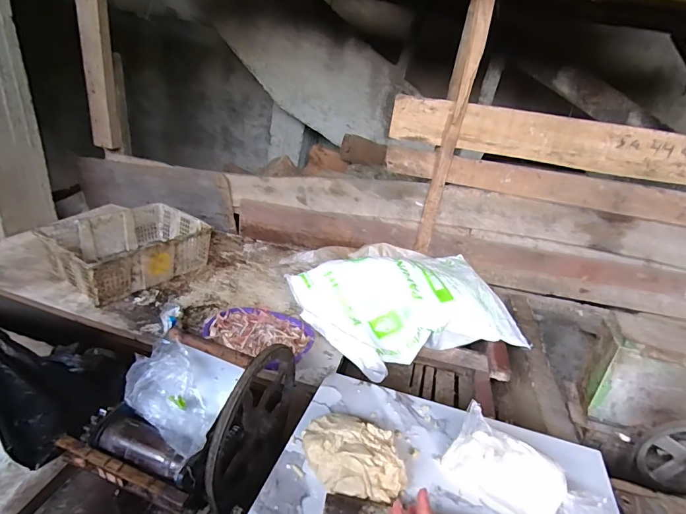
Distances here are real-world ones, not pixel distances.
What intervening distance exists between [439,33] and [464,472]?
247.7 cm

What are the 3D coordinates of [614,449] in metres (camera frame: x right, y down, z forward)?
(0.646, 0.459, 0.947)

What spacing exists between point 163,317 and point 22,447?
46.8 cm

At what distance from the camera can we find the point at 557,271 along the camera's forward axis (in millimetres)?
1648

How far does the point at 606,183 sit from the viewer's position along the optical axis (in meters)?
1.447

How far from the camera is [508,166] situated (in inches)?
60.51

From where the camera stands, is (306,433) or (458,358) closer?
(306,433)

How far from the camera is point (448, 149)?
1545mm

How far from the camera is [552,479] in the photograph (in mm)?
553

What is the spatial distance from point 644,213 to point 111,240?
2021mm

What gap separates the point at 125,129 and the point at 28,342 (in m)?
1.183

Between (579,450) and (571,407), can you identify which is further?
(571,407)

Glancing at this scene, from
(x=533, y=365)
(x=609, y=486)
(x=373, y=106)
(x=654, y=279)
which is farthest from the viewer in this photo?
(x=373, y=106)

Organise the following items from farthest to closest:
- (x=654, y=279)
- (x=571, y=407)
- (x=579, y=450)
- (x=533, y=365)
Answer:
1. (x=654, y=279)
2. (x=533, y=365)
3. (x=571, y=407)
4. (x=579, y=450)

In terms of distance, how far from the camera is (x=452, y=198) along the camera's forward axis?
163.3cm

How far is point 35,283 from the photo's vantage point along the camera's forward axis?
131.6 centimetres

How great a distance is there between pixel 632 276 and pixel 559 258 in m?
0.289

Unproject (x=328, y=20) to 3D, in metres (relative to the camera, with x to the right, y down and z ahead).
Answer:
(-0.086, -1.433, 2.410)

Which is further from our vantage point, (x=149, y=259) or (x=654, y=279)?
(x=654, y=279)

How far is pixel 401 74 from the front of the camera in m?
2.452

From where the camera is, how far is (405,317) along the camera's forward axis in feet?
3.822

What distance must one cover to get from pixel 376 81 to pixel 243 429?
7.603ft

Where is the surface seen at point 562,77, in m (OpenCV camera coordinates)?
(1.234, -1.012, 2.239)
